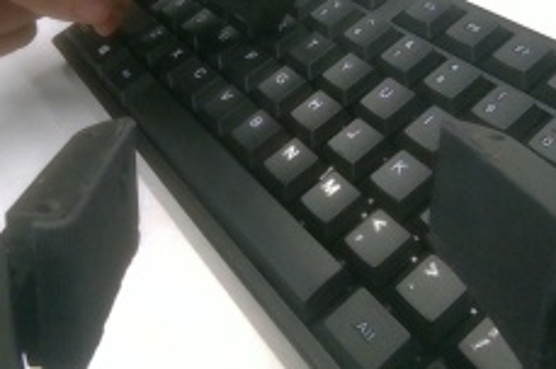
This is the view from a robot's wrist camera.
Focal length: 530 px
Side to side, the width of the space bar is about 0.7 in.
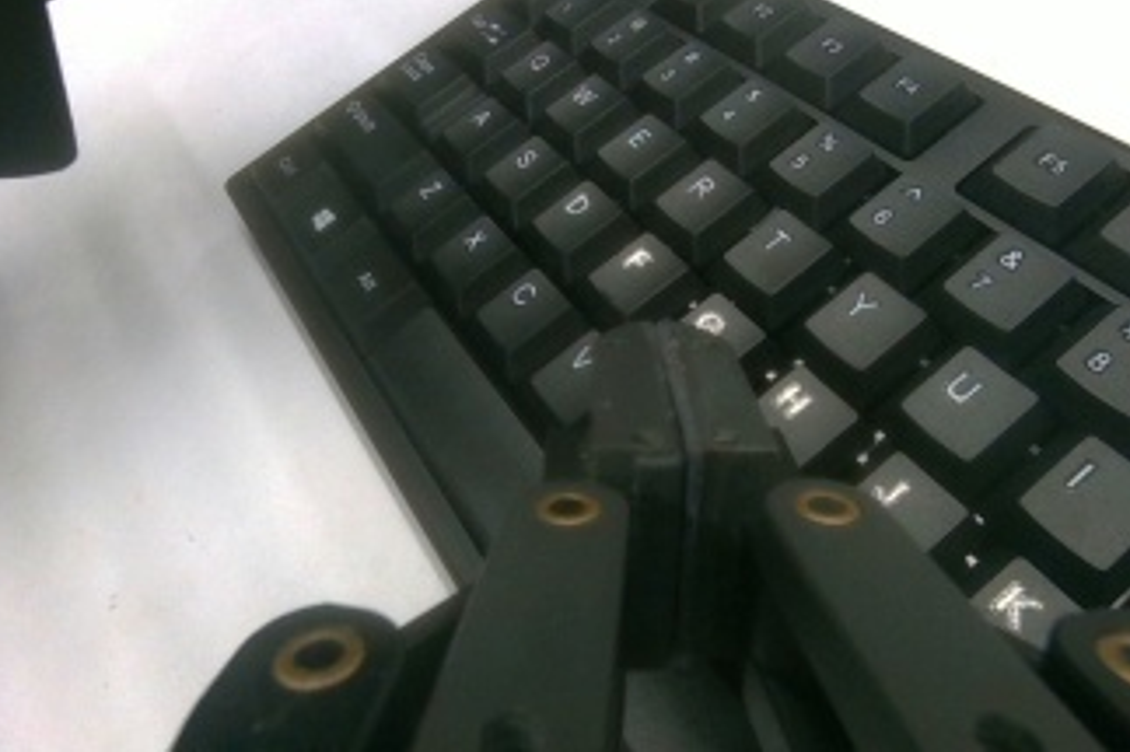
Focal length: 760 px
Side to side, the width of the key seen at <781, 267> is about 0.7 in.
